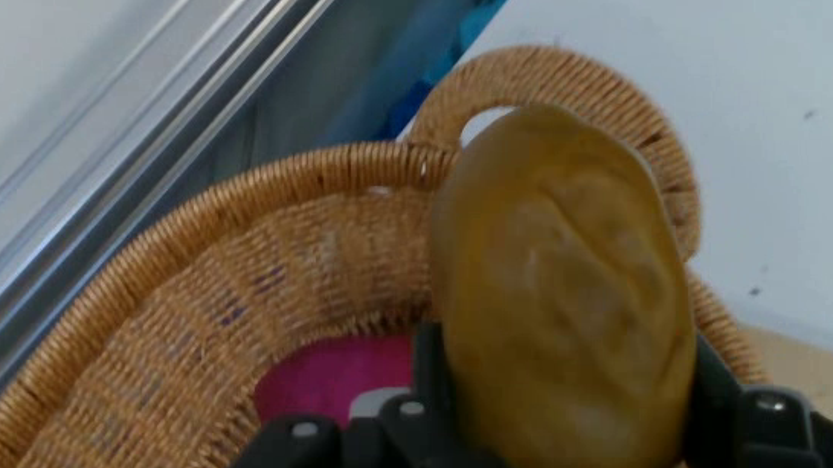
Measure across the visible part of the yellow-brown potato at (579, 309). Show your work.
Real size ≈ 4.1 cm
Edge pixels: (444, 338), (686, 287)
Size in the image = √((686 − 444)² + (338 − 287)²) = 247 px
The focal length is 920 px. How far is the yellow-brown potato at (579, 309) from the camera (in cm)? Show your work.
Distance from the camera = focal length × real size / size in the image = 920 × 4.1 / 247 = 15.3 cm
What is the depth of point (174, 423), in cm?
36.4
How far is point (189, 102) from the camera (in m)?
0.481
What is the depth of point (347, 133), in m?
0.695
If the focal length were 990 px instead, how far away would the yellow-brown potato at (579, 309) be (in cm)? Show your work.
Distance from the camera = focal length × real size / size in the image = 990 × 4.1 / 247 = 16.4 cm
